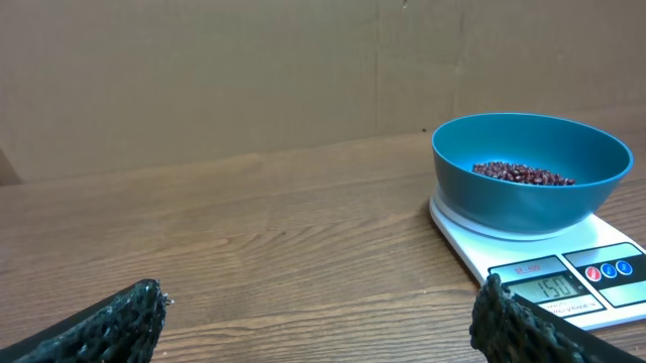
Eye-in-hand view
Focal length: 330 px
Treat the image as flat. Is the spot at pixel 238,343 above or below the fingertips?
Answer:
below
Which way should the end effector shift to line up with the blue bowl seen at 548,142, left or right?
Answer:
right
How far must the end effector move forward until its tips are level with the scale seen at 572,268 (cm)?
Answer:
roughly 15.2 cm
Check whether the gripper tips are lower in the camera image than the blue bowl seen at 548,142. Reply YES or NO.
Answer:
YES
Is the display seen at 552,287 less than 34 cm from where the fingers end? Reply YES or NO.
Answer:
YES
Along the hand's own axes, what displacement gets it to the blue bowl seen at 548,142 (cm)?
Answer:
right: 25.4 cm, down: 4.9 cm, forward: 28.1 cm
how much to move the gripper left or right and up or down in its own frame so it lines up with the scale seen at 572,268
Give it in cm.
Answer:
right: 21.8 cm, down: 12.1 cm
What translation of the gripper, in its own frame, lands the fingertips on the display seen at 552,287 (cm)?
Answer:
right: 19.2 cm, down: 12.7 cm, forward: 13.5 cm
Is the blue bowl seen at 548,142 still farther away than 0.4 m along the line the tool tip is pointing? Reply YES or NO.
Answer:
NO
